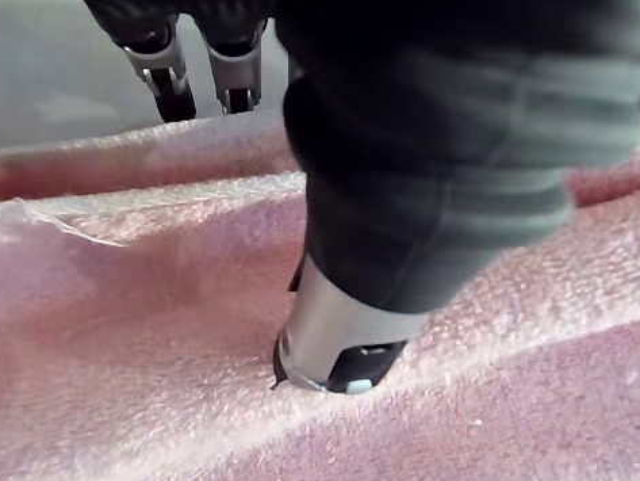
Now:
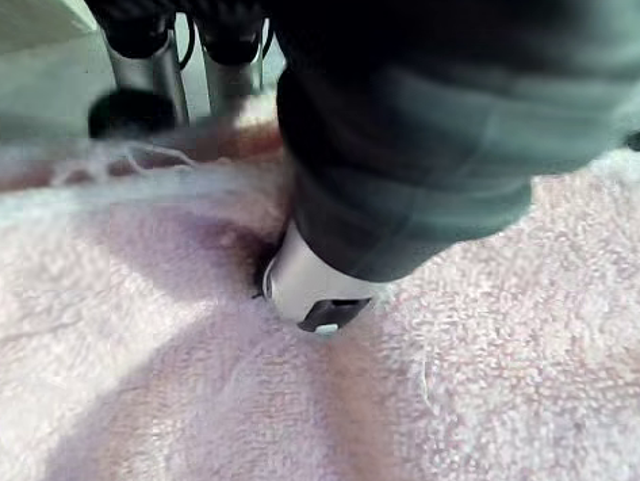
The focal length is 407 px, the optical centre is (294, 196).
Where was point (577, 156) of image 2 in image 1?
on the gripper
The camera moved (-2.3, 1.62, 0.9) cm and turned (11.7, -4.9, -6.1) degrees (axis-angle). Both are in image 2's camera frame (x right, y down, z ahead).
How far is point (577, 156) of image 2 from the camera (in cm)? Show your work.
In image 1: it moves with the camera, so can't triangulate
Depth by eye ≈ 5.7 cm
